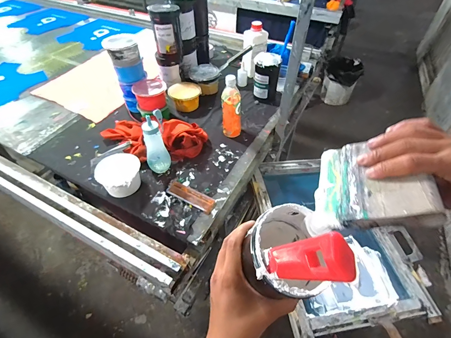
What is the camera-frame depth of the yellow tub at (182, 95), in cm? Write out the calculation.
Opposite edges: (167, 93), (201, 93)
Actual size parallel to the image plane ≈ 13.6 cm
Size in pixels = 201 - 167 = 34 px
Focal length ≈ 260 px
Distance = focal length · actual size / size in pixels = 260 · 13.6 / 34 = 104.0 cm
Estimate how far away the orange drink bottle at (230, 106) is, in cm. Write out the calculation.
Opposite edges: (231, 74), (230, 138)
Actual size parallel to the image plane ≈ 21.3 cm
Size in pixels = √((231 - 230)² + (138 - 74)²) = 64 px
Distance = focal length · actual size / size in pixels = 260 · 21.3 / 64 = 86.5 cm
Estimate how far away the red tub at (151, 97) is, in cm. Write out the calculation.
Opposite edges: (131, 89), (166, 89)
Actual size parallel to the image plane ≈ 12.7 cm
Size in pixels = 166 - 131 = 35 px
Distance = focal length · actual size / size in pixels = 260 · 12.7 / 35 = 94.3 cm
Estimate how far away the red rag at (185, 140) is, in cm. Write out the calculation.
Opposite edges: (162, 139), (208, 139)
Actual size parallel to the image plane ≈ 14.8 cm
Size in pixels = 208 - 162 = 46 px
Distance = focal length · actual size / size in pixels = 260 · 14.8 / 46 = 83.7 cm
